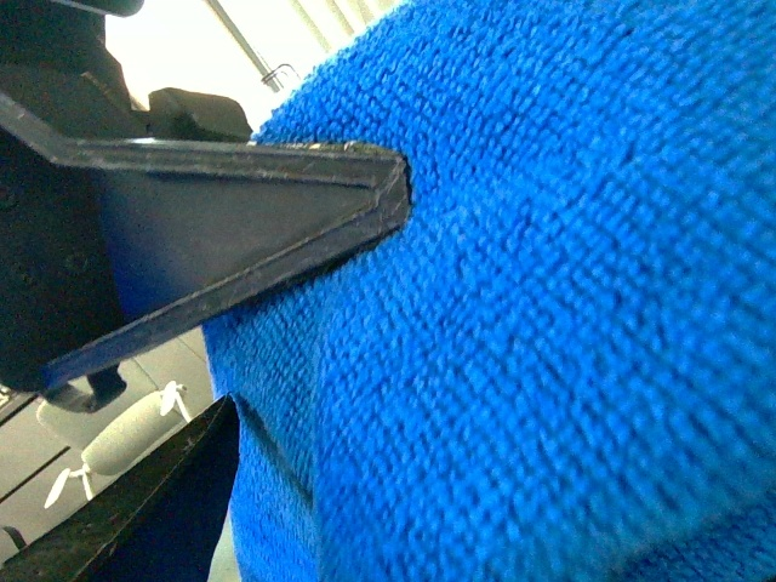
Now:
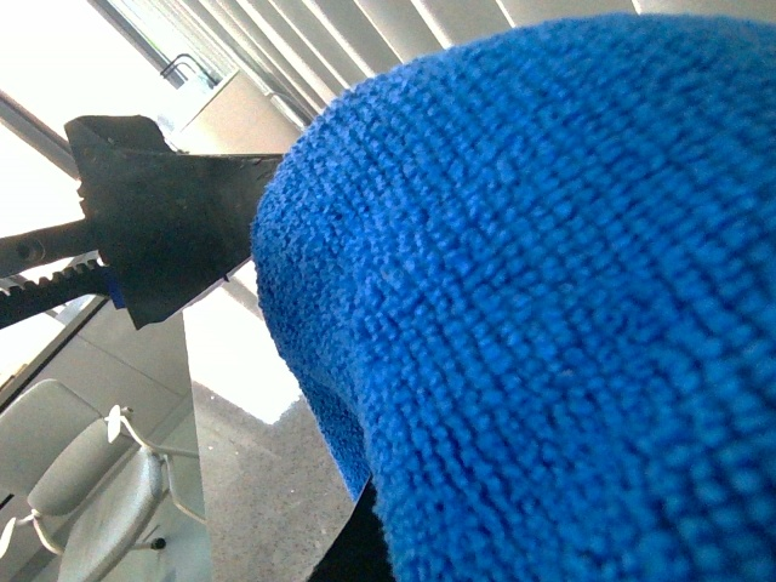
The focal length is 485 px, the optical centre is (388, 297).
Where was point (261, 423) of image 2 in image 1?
hidden
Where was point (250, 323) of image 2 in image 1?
hidden
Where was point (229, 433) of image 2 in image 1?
hidden
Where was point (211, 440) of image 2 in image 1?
hidden
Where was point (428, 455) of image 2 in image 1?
on the gripper
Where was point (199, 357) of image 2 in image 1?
hidden
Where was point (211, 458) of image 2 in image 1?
hidden
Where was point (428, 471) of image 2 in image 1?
on the gripper
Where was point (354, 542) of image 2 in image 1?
on the gripper
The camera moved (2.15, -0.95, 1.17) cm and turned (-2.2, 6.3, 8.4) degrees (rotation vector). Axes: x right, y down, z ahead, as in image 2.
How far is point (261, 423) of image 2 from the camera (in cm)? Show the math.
Match in image 1: hidden, so can't triangulate
Depth by eye ≈ 67.2 cm
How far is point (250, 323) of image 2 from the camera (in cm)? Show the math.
Match in image 1: hidden, so can't triangulate
Depth by eye ≈ 91.9 cm
